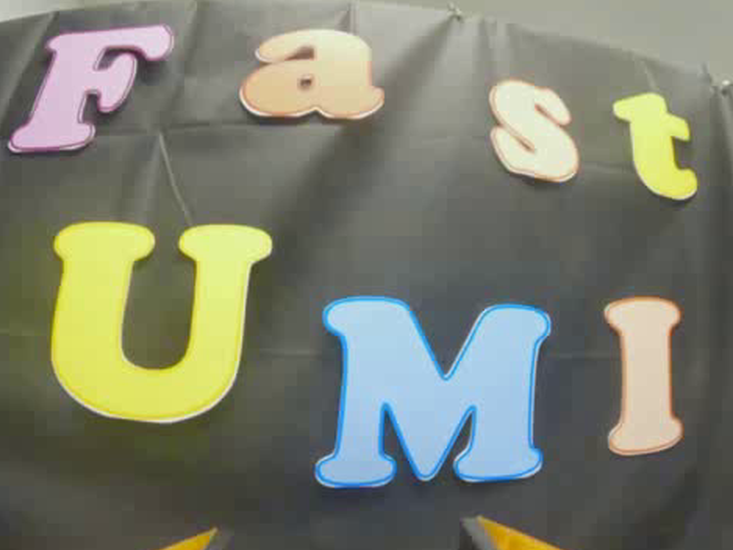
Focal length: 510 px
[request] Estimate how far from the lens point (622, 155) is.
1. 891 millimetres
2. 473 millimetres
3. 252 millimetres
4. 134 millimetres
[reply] 1
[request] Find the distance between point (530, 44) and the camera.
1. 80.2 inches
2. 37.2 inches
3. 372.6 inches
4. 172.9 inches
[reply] 2
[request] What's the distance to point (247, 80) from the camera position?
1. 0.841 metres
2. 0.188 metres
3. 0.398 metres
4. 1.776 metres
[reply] 1
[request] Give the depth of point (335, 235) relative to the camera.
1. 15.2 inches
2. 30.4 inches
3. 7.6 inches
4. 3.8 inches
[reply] 2
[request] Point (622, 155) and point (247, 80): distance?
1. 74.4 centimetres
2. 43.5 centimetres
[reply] 1
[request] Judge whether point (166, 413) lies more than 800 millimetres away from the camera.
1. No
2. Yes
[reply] 1
